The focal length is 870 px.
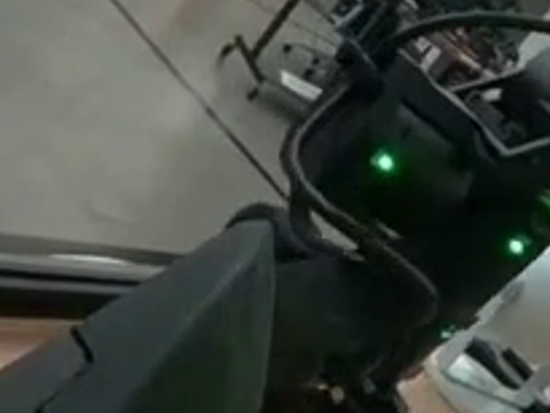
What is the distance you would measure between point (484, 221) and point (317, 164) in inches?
3.14

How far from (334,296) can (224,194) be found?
2.858 metres

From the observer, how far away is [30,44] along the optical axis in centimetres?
328.1

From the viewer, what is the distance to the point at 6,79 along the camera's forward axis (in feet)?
9.632

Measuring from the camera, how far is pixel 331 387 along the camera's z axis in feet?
1.349

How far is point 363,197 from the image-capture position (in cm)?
37.2

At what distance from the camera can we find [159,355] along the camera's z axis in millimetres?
74

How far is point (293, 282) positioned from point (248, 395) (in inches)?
11.36

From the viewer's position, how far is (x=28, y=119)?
110.30 inches

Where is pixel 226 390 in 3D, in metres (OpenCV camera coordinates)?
(-0.004, 0.017, 0.088)

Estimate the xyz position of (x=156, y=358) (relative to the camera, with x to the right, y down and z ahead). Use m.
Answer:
(-0.009, 0.012, 0.073)

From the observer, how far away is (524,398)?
0.761 metres

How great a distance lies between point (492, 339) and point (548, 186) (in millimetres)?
387

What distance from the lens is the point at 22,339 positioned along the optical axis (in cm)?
43.5

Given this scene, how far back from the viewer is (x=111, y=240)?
99.15 inches

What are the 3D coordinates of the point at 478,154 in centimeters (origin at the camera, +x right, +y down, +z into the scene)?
(8.9, -2.3, 37.1)
